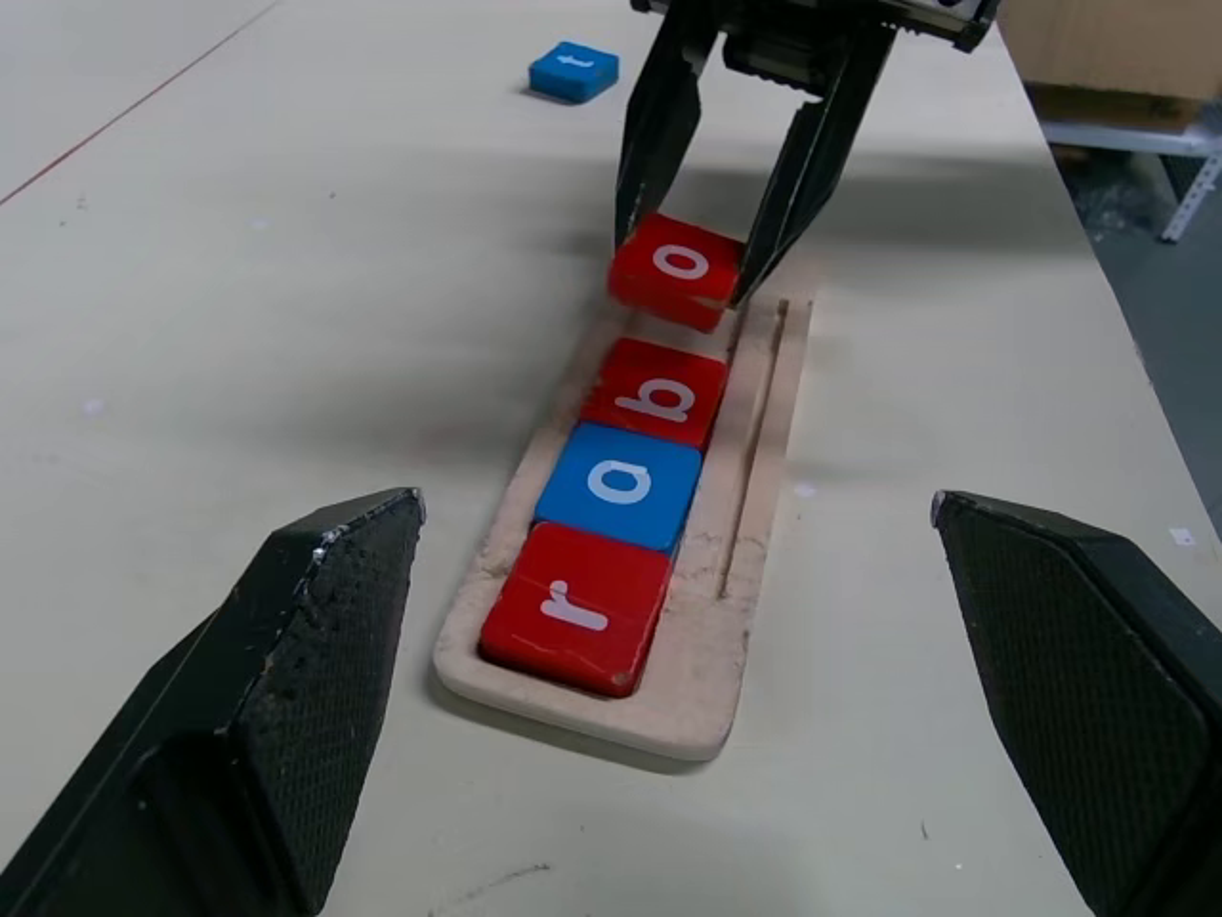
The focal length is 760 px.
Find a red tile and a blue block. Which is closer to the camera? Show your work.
Red tile: at (575, 612), depth: about 15.2 cm
Blue block: at (621, 486), depth: about 17.4 cm
Compare the depths: 15.2 < 17.4
Closer to the camera: red tile
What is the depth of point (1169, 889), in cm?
6.2
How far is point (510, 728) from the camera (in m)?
0.146
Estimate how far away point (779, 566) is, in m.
0.171
